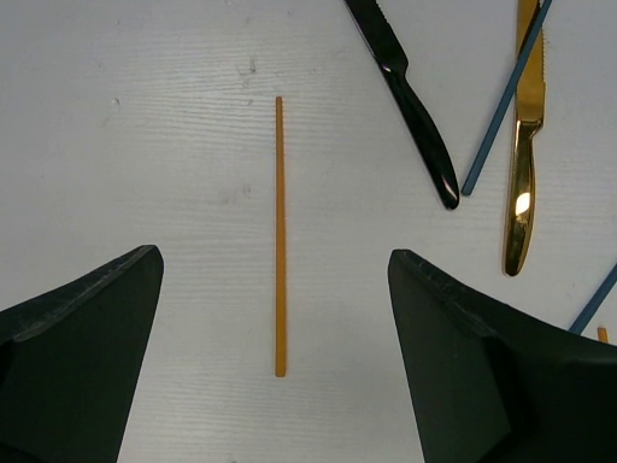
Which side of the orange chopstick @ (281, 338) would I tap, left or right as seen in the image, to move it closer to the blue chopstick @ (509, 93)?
left
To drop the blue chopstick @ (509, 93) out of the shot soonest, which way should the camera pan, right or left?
left
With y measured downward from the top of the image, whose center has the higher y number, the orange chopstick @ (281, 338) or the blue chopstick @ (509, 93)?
the orange chopstick
